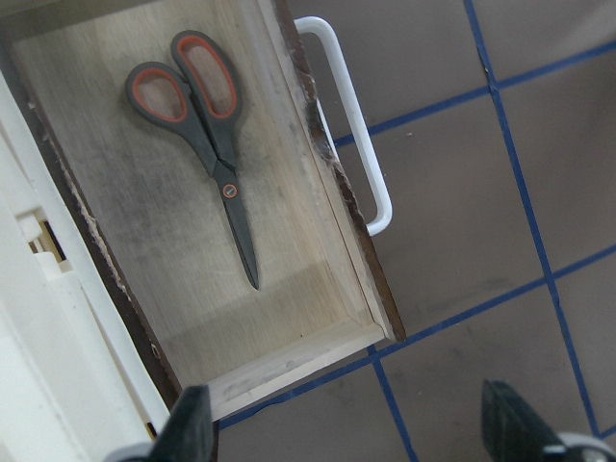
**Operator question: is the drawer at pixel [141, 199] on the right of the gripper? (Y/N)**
N

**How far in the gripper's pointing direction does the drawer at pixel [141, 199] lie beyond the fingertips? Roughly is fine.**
The drawer at pixel [141, 199]: 18 cm.

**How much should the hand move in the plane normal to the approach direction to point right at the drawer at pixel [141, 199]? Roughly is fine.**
Move the gripper 14 cm to the left and 6 cm up.

